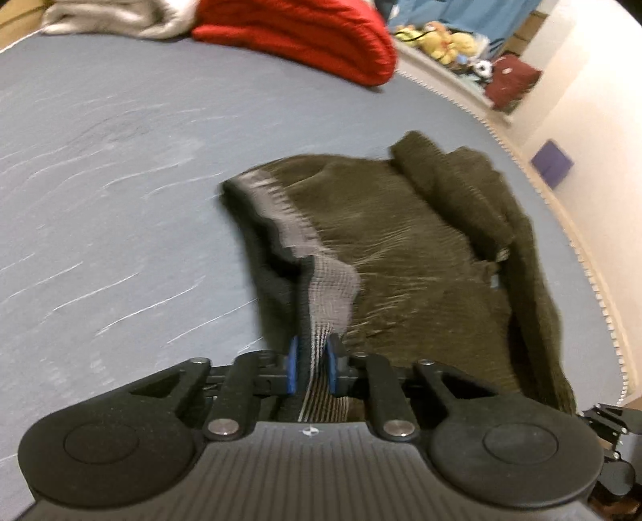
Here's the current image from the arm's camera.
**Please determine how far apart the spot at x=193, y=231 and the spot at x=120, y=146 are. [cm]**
about 16.5 cm

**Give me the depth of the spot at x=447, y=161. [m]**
about 0.408 m

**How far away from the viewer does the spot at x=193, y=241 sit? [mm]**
about 252 mm

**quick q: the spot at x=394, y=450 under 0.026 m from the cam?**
no

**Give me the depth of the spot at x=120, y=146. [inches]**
about 11.1 in

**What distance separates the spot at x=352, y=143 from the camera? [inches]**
about 19.0 in

